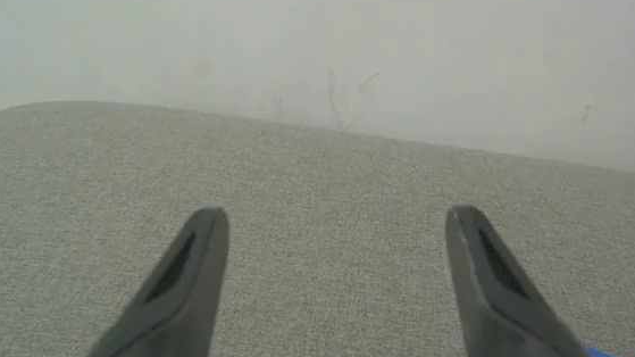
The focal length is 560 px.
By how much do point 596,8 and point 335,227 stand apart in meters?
0.358

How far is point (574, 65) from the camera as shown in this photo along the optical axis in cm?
53.5

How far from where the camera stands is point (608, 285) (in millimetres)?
292

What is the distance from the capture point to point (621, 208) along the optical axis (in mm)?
366

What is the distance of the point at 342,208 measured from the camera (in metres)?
0.351

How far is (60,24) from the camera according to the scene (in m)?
0.628

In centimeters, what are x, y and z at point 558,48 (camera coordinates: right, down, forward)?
(23.6, -12.8, 53.0)

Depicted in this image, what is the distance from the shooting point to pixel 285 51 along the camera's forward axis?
0.594 m

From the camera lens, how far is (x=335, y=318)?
0.269 meters

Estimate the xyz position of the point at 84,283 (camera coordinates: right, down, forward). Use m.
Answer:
(-0.118, 0.054, 0.292)

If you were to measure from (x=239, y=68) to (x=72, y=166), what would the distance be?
0.843 feet

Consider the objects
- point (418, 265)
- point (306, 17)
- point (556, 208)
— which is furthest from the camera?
point (306, 17)

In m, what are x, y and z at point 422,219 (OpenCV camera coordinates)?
(0.065, 0.026, 0.342)

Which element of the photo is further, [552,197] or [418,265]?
[552,197]

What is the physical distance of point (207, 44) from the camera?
60.7 centimetres

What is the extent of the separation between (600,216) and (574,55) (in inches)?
9.33

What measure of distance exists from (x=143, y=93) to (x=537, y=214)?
0.471 metres

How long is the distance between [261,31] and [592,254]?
399 millimetres

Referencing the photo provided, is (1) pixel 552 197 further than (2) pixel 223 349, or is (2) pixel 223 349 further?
(1) pixel 552 197

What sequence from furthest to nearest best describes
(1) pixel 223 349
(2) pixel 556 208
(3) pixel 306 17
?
(3) pixel 306 17
(2) pixel 556 208
(1) pixel 223 349

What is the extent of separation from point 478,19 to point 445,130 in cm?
12.4

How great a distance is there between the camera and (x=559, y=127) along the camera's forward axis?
0.572 metres

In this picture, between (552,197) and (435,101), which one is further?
(435,101)
